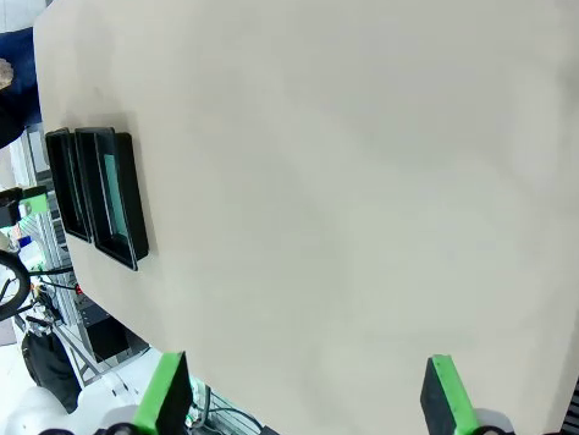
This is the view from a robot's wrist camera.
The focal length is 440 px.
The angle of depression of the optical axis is 42°.
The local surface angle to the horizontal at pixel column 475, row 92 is 0°.
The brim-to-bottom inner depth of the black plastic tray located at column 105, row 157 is 1 in.
